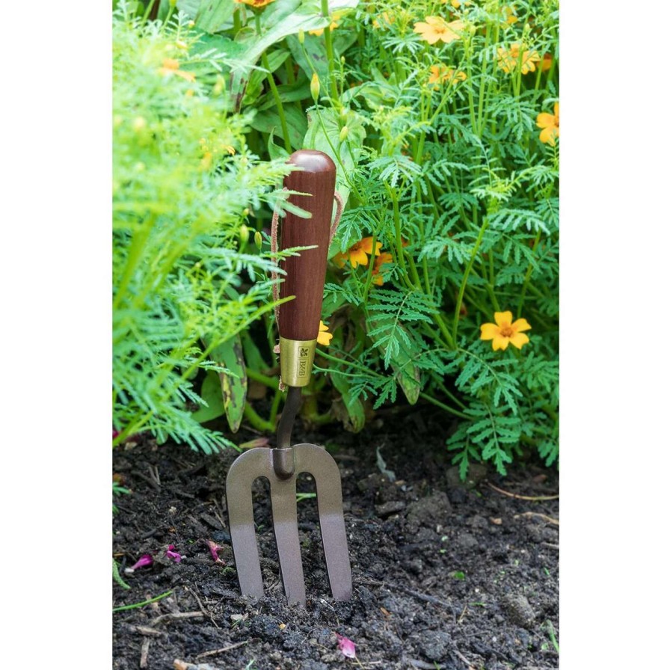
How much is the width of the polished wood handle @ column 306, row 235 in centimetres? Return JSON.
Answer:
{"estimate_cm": 2.8}
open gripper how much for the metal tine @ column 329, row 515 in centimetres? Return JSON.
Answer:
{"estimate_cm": 1.6}
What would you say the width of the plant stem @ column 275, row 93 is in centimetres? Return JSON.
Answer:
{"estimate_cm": 0.4}
